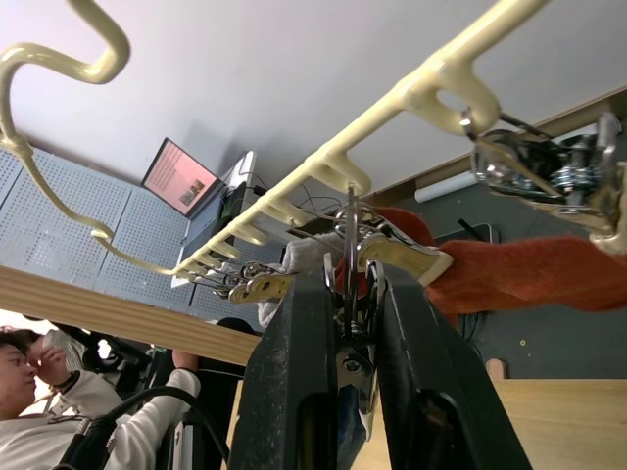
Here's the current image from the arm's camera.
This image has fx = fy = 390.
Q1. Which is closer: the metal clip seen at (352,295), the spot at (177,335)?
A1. the metal clip seen at (352,295)

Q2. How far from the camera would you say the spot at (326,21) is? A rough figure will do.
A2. approximately 33 inches

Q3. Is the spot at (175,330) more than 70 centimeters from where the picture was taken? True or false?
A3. false

